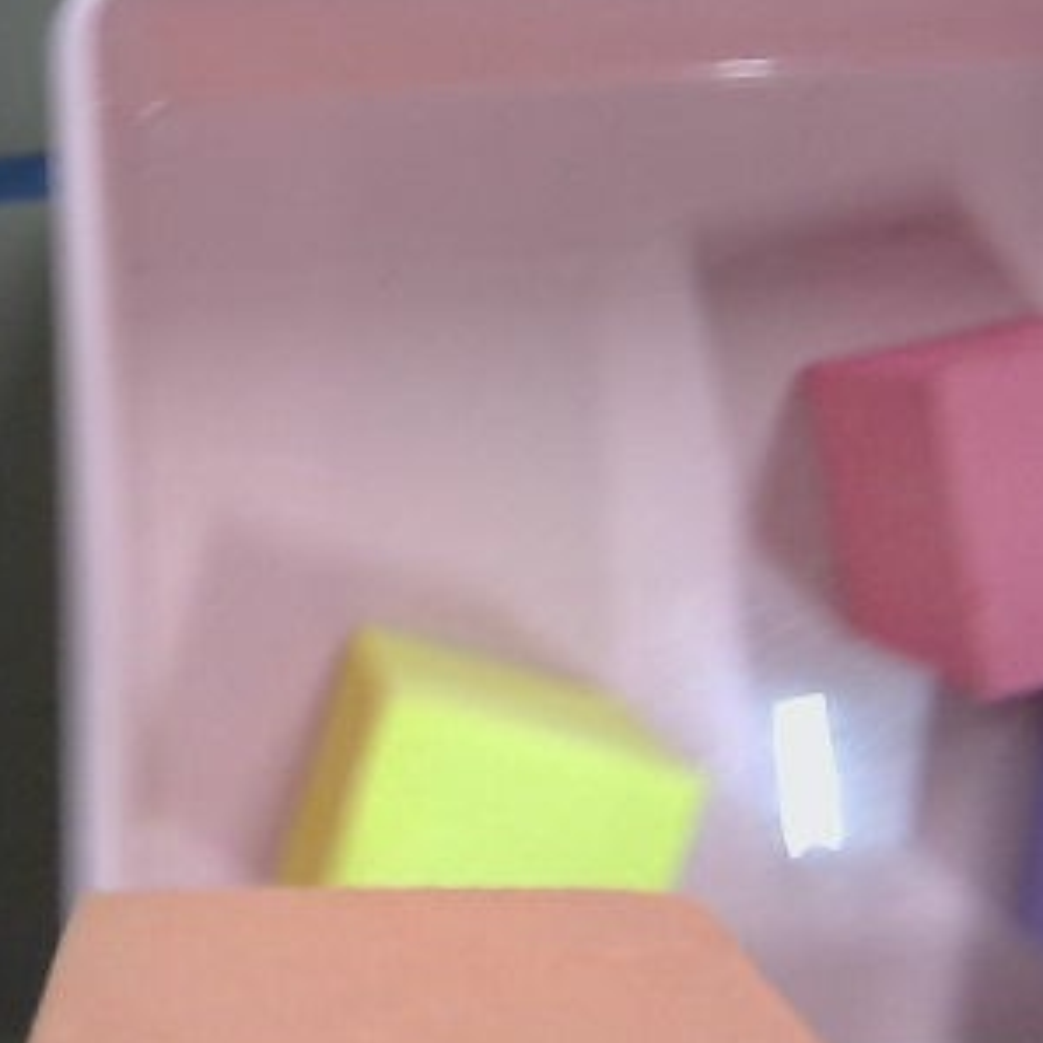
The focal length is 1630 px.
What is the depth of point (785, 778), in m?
0.37
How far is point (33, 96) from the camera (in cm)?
35.3
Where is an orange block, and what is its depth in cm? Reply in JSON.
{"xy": [257, 1027], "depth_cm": 13.9}
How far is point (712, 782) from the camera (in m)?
0.37
